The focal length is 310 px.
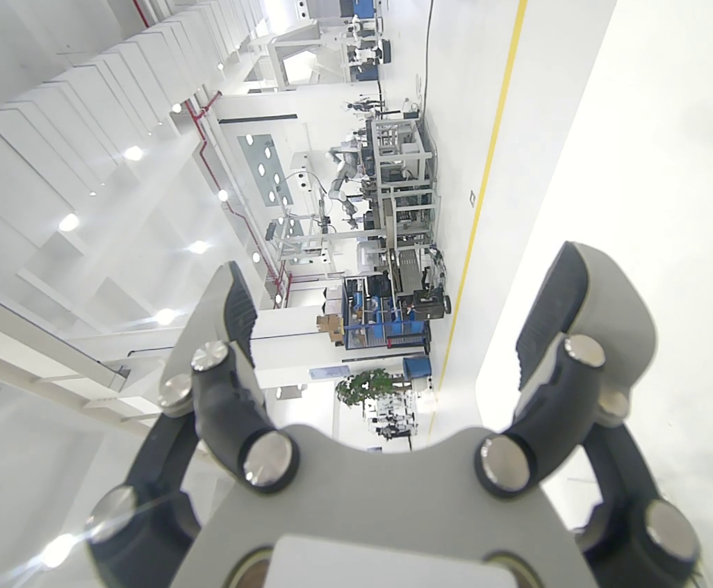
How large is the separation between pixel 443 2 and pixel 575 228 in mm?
3735

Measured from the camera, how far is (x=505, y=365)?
0.604 meters

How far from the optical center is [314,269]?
10414 millimetres

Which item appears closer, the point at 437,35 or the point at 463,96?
the point at 463,96

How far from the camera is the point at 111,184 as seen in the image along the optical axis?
9.312 meters

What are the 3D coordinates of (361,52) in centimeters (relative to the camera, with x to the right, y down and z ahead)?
(14.9, -753.4, 851.3)

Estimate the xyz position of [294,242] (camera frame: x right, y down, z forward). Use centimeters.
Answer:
(-93.8, -84.0, 489.9)

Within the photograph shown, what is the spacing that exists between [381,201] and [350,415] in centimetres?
841.4

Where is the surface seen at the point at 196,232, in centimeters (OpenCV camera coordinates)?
(-602.4, -247.5, 1227.8)

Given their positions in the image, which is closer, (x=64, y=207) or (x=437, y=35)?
(x=437, y=35)

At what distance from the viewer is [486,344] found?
2864 millimetres

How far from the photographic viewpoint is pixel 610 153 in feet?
0.821

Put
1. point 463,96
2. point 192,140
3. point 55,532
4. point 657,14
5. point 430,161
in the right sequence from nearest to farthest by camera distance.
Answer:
point 657,14, point 463,96, point 430,161, point 55,532, point 192,140

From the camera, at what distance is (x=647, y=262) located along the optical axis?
23.8 centimetres

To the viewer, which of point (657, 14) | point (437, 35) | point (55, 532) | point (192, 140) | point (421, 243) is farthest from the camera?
point (192, 140)

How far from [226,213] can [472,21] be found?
1301.8 cm

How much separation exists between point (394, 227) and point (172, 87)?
987.8 cm

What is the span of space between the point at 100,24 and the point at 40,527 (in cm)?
1219.4

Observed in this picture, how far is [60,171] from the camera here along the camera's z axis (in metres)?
7.238

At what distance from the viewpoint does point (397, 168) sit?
14.238 feet

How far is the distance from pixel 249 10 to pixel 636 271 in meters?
16.179

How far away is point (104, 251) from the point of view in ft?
28.488

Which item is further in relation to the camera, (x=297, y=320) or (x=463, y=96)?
(x=297, y=320)
